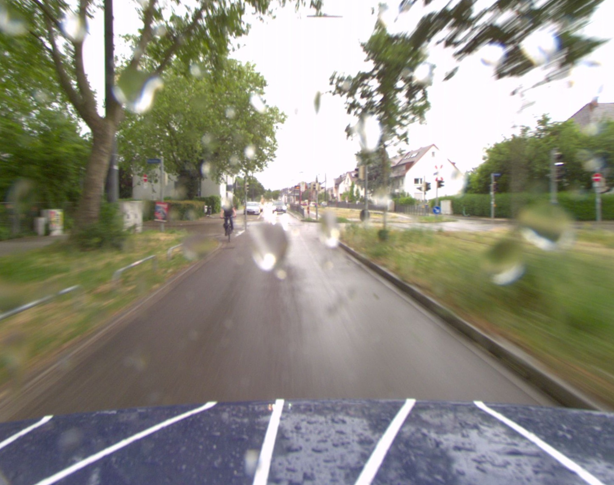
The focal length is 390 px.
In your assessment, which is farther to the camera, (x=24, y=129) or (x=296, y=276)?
(x=24, y=129)

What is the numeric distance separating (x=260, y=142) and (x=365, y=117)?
69.0 ft

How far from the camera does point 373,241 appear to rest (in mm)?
12156

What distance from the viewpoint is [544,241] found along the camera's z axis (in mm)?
14933

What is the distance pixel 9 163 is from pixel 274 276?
1285 cm

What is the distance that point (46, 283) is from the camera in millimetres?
7222

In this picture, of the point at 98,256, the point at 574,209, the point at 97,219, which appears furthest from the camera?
the point at 574,209

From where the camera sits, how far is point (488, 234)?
17.8 metres

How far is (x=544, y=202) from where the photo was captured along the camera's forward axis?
99.4 feet

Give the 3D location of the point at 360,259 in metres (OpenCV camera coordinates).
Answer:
(1.20, 0.37, 9.33)

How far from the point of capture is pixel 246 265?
34.9 feet

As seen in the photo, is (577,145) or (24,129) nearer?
(24,129)

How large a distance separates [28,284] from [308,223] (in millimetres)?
19617

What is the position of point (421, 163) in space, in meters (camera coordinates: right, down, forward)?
(20.98, -15.02, 73.18)

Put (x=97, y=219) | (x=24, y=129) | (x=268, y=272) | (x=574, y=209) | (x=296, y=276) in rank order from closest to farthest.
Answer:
(x=296, y=276) < (x=268, y=272) < (x=97, y=219) < (x=24, y=129) < (x=574, y=209)

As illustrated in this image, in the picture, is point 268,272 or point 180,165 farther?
point 180,165

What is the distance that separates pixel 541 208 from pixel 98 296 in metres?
32.2

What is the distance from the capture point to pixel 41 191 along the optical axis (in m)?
14.6

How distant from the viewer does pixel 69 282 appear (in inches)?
292

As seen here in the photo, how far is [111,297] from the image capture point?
20.4ft

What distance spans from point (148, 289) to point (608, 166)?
1351 inches

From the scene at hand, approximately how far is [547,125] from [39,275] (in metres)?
36.0

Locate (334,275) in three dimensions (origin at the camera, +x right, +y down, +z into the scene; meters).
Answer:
(0.56, 0.70, 8.70)
